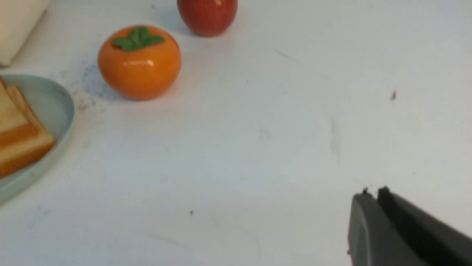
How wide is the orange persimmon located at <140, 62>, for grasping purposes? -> 0.079 metres
